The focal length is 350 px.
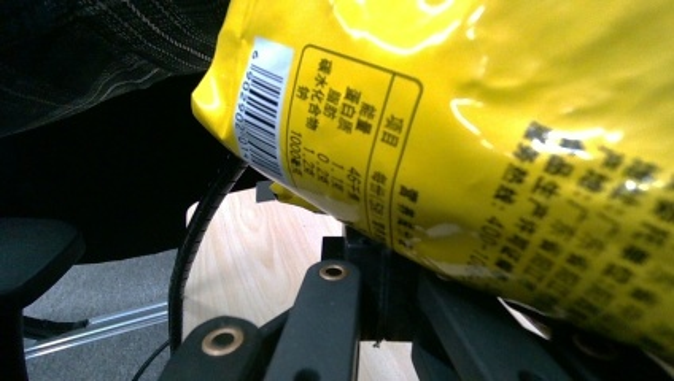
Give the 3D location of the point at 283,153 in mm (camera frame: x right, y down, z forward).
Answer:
(-13, -9, 85)

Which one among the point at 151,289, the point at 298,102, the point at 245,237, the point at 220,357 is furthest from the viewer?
the point at 151,289

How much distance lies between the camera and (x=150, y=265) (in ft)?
4.203

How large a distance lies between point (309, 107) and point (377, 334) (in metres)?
0.057

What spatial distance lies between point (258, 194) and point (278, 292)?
0.516 ft

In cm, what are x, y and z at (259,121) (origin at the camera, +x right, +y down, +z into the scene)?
(-1.8, -1.7, 8.4)

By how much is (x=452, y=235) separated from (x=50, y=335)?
53.18 inches

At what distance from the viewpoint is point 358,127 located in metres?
0.074

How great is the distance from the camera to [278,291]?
26.5cm

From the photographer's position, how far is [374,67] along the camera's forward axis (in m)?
0.071

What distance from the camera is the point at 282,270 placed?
285 mm

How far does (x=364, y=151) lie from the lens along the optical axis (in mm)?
75

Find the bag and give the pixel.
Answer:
(477, 143)

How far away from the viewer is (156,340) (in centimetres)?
100.2

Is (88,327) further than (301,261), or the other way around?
(88,327)

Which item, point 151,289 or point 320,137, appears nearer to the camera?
point 320,137

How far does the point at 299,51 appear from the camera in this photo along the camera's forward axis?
7.7cm

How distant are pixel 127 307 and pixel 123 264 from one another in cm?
24.8
